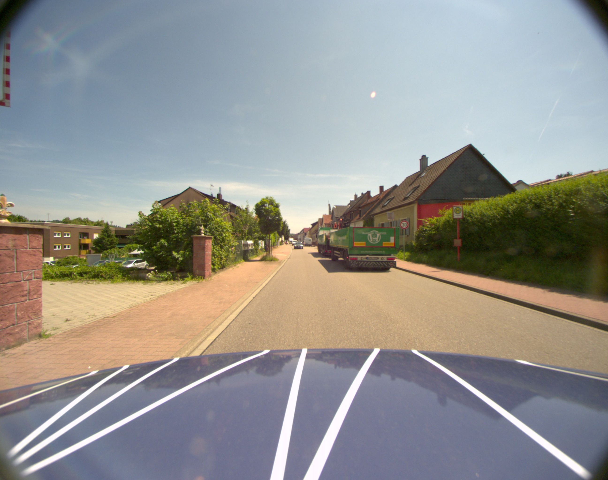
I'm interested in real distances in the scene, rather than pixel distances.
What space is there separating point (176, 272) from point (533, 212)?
43.6ft

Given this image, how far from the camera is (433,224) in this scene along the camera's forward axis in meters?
13.5

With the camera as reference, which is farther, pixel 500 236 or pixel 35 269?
pixel 500 236

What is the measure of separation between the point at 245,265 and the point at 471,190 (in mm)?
19455

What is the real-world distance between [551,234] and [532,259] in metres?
1.20

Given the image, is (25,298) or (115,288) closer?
(25,298)

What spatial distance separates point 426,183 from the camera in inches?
764

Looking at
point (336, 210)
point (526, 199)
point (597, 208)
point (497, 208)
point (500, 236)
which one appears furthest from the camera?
point (336, 210)

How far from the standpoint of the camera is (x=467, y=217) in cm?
1034

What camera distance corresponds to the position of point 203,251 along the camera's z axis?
8463mm

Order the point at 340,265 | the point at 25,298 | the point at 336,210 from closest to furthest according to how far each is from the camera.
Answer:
the point at 25,298
the point at 340,265
the point at 336,210

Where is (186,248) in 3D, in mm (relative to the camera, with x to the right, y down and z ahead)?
(-5470, 292, 9867)

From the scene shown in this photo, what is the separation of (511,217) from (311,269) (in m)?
9.04

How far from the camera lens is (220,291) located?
7158mm

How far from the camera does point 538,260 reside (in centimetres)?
740

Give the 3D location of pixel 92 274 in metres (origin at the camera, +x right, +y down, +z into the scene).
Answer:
(-9.04, 1.37, 9.08)

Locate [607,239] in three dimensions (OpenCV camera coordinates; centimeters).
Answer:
(789, -7, 557)

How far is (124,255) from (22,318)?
49739 mm

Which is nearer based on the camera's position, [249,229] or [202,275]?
[202,275]

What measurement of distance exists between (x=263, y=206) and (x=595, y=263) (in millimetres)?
16324

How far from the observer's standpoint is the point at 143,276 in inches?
347

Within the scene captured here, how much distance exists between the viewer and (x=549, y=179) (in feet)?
169

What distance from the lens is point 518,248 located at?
7919 mm
